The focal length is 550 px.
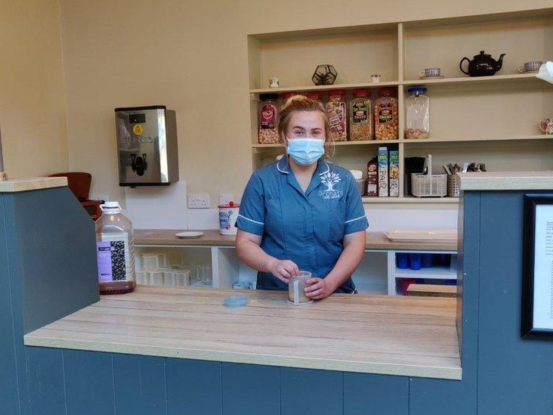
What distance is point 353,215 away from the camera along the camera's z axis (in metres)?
1.97

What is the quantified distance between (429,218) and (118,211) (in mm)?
2218

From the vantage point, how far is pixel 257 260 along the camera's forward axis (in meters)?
1.85

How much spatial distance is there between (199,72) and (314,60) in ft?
2.59

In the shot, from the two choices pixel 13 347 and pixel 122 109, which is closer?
pixel 13 347

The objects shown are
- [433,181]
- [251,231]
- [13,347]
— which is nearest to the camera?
[13,347]

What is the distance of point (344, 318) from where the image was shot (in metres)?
1.50

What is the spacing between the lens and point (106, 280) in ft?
5.90

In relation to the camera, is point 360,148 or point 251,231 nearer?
point 251,231

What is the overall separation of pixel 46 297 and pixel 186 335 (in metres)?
0.44

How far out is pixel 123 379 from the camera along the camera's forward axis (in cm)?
136

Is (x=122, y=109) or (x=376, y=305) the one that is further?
(x=122, y=109)

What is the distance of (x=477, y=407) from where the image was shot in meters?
1.15

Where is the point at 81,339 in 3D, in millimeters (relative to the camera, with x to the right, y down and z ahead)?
(-493, 333, 1387)

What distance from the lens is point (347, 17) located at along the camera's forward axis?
3.45m

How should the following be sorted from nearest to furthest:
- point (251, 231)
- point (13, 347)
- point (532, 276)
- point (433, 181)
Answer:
point (532, 276) → point (13, 347) → point (251, 231) → point (433, 181)

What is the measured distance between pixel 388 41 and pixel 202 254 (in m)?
1.94

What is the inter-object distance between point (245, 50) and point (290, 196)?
1969 millimetres

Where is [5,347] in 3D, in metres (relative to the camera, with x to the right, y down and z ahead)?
(-0.72, 0.37, 1.45)

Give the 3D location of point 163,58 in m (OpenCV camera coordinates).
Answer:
(-0.78, -1.03, 3.80)

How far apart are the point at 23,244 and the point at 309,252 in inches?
37.4

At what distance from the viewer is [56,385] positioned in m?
1.42

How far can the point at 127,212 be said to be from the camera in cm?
399
